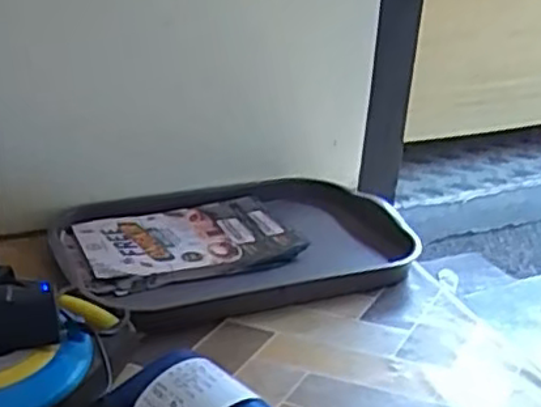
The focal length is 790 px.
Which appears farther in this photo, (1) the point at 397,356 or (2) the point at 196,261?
(2) the point at 196,261

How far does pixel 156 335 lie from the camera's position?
2.450 feet

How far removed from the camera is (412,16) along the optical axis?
1.19m

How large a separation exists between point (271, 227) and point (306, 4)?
287mm

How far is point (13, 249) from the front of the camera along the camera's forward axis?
34.77 inches

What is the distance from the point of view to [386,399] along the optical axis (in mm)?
691

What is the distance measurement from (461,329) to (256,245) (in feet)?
0.81

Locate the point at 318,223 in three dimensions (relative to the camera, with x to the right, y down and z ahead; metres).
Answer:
(0.060, 0.025, 1.008)

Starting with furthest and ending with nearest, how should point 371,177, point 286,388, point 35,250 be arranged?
point 371,177 > point 35,250 > point 286,388

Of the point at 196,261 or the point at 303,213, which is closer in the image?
the point at 196,261

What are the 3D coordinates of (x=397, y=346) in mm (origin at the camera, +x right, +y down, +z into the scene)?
(124, 139, 771)

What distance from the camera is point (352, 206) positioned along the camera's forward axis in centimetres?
103.6

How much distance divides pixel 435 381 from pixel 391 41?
591 mm

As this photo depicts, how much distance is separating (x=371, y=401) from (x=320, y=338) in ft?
0.34

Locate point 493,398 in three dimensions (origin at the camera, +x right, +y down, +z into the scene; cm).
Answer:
(19.8, 17.4, 70.5)

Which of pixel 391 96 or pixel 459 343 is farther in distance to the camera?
pixel 391 96

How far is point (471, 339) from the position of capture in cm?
79.6

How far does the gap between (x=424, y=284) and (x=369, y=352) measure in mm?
162

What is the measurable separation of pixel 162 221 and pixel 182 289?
0.14 m

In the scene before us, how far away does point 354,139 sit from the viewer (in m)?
1.14

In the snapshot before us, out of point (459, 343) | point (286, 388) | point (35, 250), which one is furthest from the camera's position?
point (35, 250)

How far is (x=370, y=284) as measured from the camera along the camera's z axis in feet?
2.81

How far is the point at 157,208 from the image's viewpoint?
0.99 m
